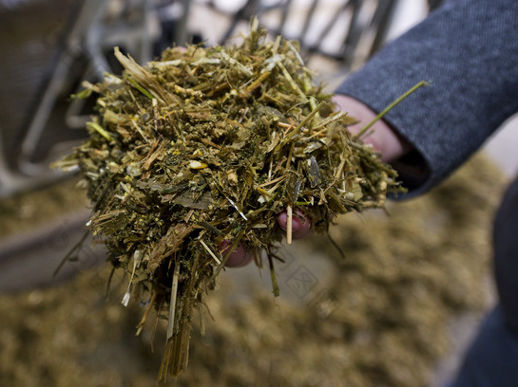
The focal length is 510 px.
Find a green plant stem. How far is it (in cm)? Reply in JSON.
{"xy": [390, 108], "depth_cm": 29.0}
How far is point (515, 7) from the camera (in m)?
0.303
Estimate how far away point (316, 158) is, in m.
0.241
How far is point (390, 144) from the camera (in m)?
0.305
